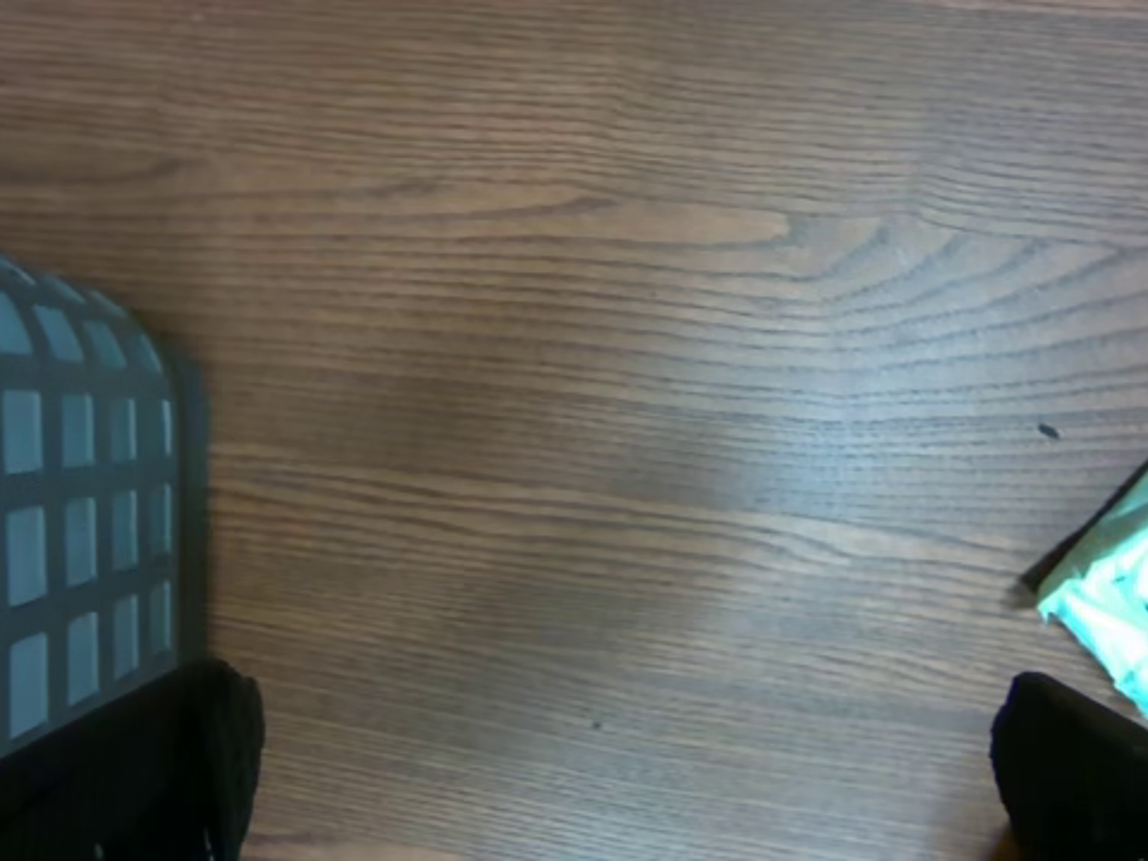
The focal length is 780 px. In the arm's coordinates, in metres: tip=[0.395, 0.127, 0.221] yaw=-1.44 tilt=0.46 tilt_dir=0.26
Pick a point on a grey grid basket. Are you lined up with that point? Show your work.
Grey grid basket: pixel (20, 587)
Where the gripper would land: (653, 513)
Error right in the image ≈ -0.174 m
Error up in the image ≈ -0.011 m
Image right, in the arm's axes = (cos(yaw), sin(yaw)) = (cos(-1.44), sin(-1.44)) = (0.130, -0.991)
Image up, in the arm's axes = (-sin(yaw), cos(yaw)) = (0.991, 0.130)
Move = error right × image right + error up × image up = -0.174 × (0.130, -0.991) + (-0.011) × (0.991, 0.130) = (-0.034, 0.171) m
New position = tip + move = (0.395, 0.127) + (-0.034, 0.171) = (0.361, 0.298) m
Length of the move = √((-0.034)² + 0.171²) = 0.174 m
Lined up (within 0.02 m)? 0.174 ≥ 0.02, so no
